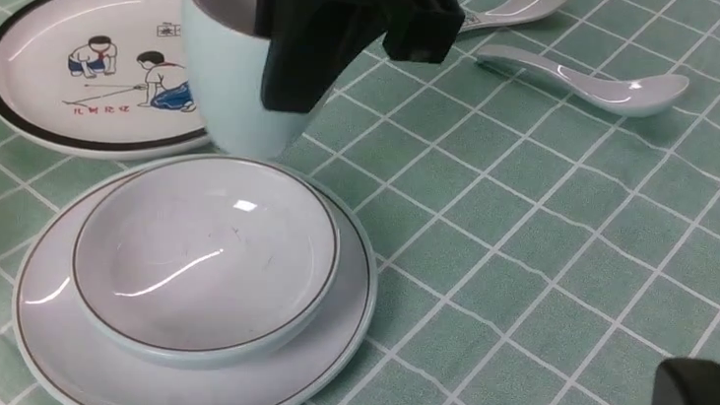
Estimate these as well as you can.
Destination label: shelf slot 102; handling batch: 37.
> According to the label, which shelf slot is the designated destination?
The designated destination is shelf slot 102.
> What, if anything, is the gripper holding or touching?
A pale, light-blue cup
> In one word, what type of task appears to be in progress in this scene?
Tableware-arranging
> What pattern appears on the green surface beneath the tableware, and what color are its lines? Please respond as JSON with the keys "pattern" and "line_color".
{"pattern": "grid", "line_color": "white"}
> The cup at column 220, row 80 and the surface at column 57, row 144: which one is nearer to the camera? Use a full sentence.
Depth-wise, of the cup at column 220, row 80 and the surface at column 57, row 144, the nearer is the cup at column 220, row 80.
